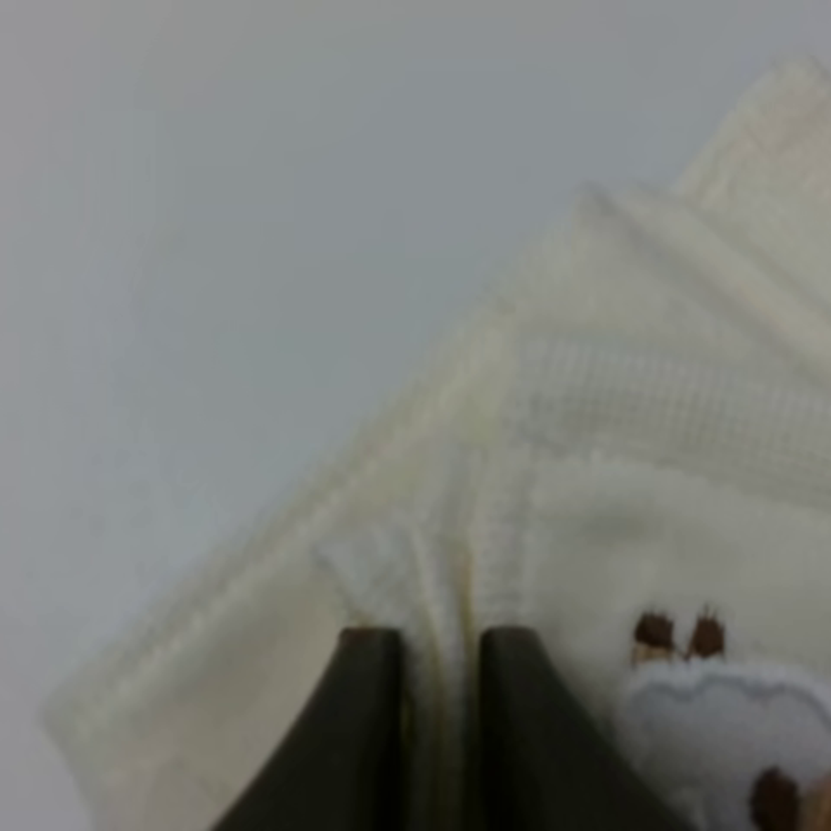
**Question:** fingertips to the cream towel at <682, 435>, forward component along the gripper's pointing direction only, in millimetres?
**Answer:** Around 27 mm to go.

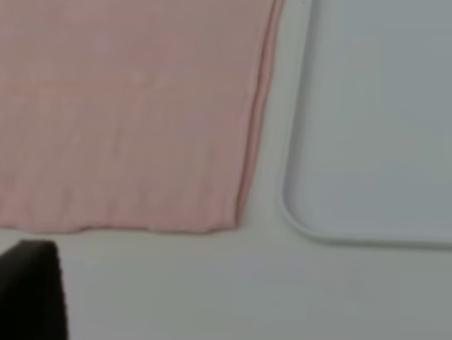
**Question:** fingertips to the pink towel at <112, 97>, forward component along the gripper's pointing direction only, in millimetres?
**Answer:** Around 375 mm to go.

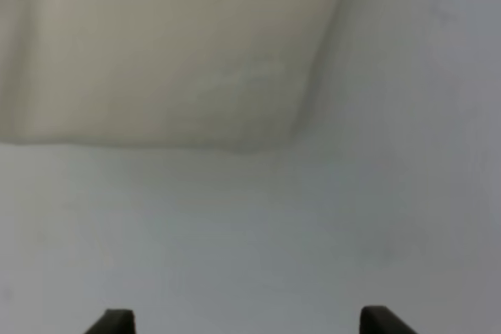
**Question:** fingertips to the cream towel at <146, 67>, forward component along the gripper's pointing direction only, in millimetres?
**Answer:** Around 95 mm to go.

